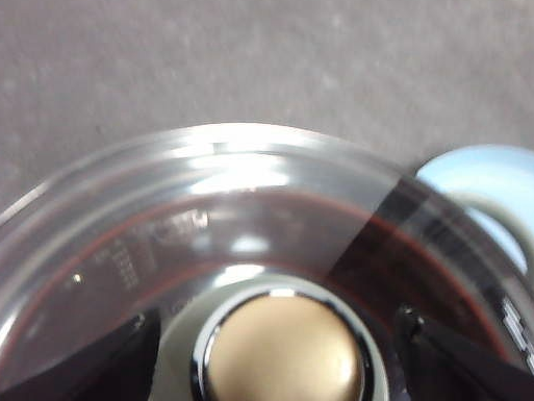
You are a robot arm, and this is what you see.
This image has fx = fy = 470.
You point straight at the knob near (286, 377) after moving 0.1 inches right and 0.3 inches down.
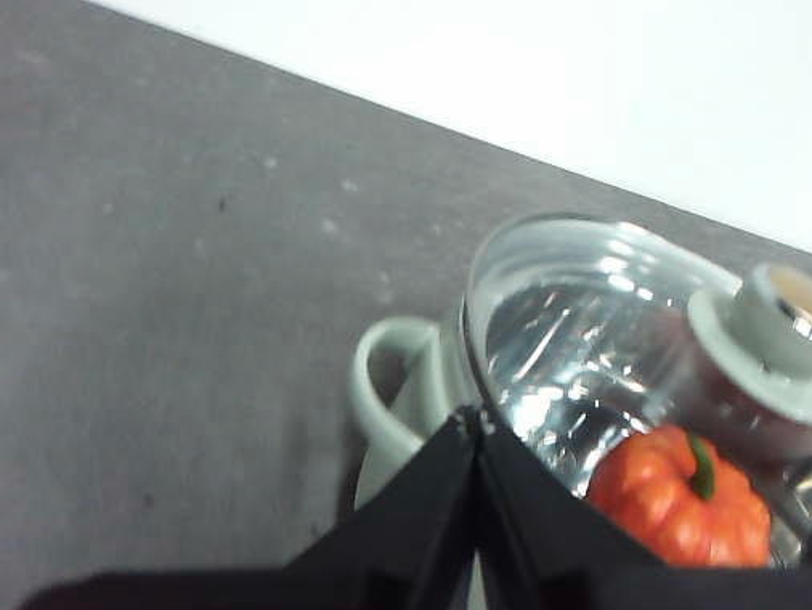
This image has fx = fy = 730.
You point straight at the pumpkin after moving 3.3 inches right and 4.5 inches down.
